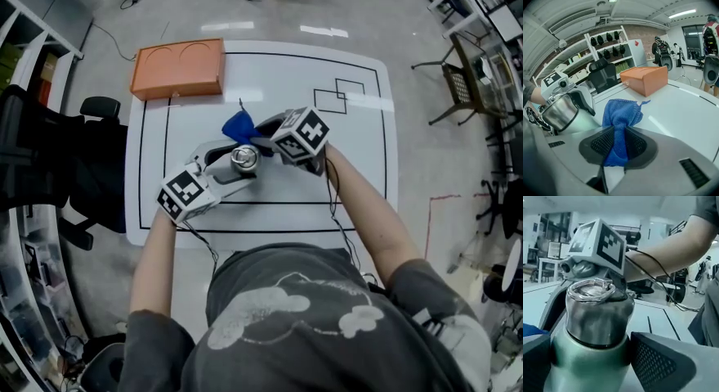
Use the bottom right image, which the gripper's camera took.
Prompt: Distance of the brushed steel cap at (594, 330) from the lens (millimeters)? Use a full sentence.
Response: The range from the camera to the brushed steel cap at (594, 330) is 72 mm.

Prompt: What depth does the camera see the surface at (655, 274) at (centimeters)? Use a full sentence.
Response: Relative to the camera, the surface at (655, 274) sits at a depth of 26 cm.

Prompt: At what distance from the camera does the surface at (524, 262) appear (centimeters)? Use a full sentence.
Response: The surface at (524, 262) appears at a camera distance of 396 cm.

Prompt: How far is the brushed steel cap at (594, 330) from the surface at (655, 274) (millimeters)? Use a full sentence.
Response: The real-world distance between the brushed steel cap at (594, 330) and the surface at (655, 274) is approximately 216 mm.

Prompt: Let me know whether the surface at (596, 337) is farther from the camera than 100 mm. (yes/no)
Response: No

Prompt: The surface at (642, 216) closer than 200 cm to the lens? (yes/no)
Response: No

